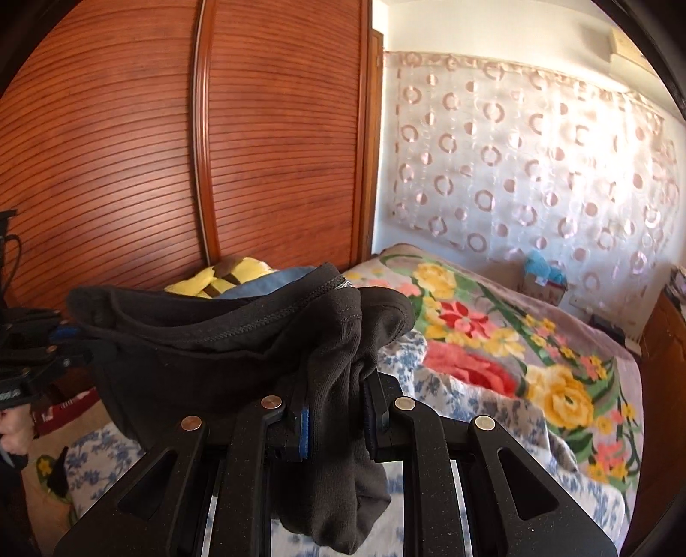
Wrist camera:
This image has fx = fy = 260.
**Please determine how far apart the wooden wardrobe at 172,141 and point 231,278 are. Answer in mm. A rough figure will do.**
425

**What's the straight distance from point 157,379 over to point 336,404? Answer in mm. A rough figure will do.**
108

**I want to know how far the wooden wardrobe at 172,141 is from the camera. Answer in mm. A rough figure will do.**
538

